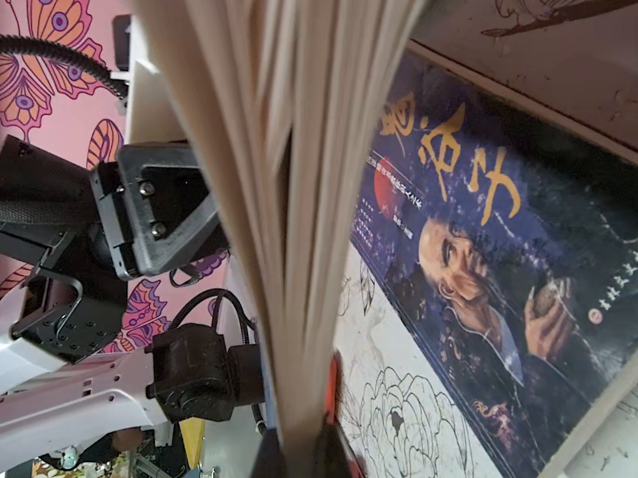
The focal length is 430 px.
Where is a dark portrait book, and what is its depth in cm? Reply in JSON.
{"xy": [547, 255], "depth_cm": 18.0}
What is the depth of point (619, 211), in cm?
15.4
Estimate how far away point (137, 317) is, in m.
0.790
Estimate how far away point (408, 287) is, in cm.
27.4
